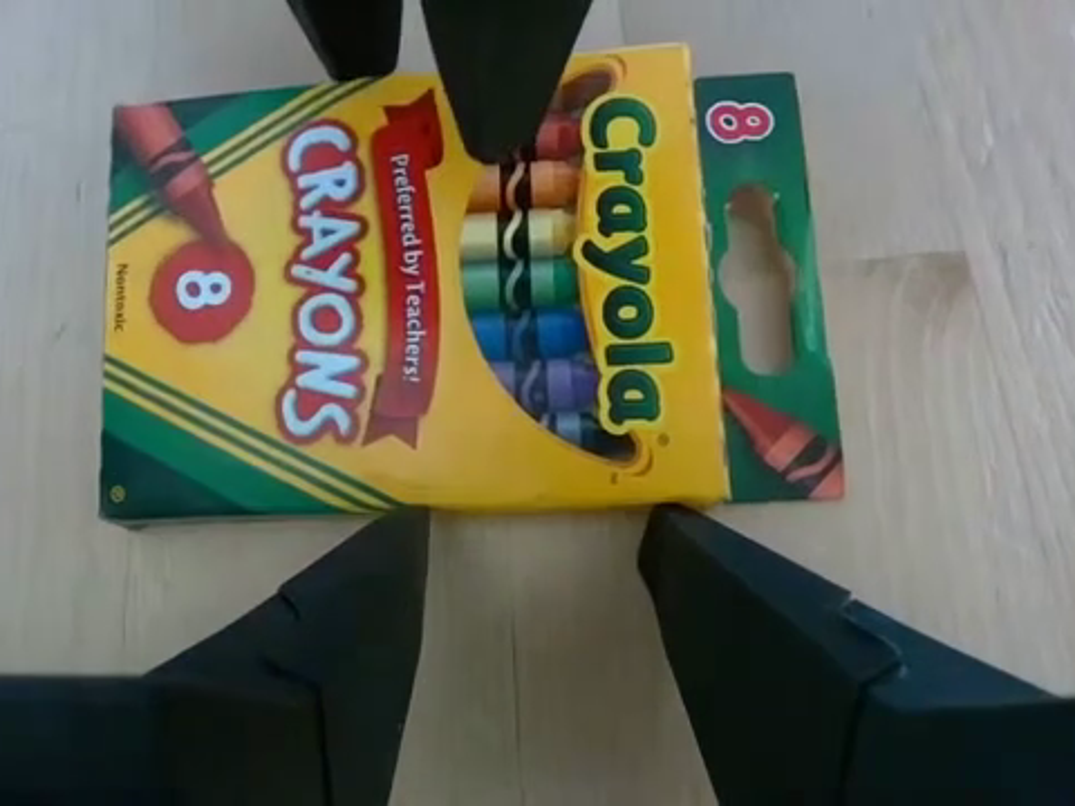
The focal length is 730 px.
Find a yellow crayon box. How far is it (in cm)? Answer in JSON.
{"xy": [410, 316], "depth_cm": 10.5}
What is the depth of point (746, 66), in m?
0.12
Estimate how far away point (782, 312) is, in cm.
10.8
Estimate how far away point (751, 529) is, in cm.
10.6
